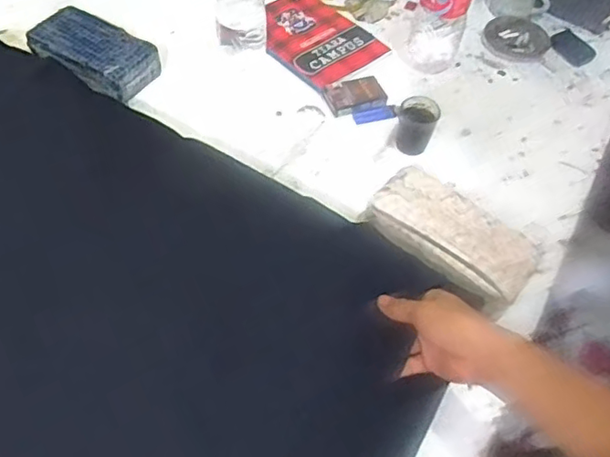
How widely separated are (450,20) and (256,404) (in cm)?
70.6

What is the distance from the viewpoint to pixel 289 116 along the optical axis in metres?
0.992

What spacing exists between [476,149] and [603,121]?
0.243 meters

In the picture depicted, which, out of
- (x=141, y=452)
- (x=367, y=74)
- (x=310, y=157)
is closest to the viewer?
(x=141, y=452)

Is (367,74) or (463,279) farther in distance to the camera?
(367,74)

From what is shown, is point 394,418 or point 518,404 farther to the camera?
point 394,418

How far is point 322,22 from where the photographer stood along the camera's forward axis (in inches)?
44.29

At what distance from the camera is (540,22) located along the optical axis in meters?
1.182

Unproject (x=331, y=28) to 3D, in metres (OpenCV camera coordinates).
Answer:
(0.050, -0.390, 1.112)

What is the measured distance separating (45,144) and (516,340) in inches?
26.32

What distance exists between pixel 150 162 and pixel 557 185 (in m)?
0.620

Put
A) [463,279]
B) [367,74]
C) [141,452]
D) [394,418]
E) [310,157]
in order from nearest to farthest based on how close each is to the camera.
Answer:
[141,452] → [394,418] → [463,279] → [310,157] → [367,74]

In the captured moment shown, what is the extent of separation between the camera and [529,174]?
949 mm

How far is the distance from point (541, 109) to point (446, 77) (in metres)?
0.172

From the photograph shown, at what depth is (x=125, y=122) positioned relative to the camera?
2.765 feet

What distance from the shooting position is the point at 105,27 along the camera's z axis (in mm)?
998

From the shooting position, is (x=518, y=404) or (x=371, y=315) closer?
(x=518, y=404)

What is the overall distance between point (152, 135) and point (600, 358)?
4.221 ft

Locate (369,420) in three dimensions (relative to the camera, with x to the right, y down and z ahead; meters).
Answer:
(0.063, 0.191, 0.632)

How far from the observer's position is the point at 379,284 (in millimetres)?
692

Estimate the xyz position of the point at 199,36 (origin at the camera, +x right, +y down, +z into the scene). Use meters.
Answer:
(-0.200, -0.366, 1.078)

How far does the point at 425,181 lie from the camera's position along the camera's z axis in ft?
2.739

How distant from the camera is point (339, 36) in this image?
3.610 feet
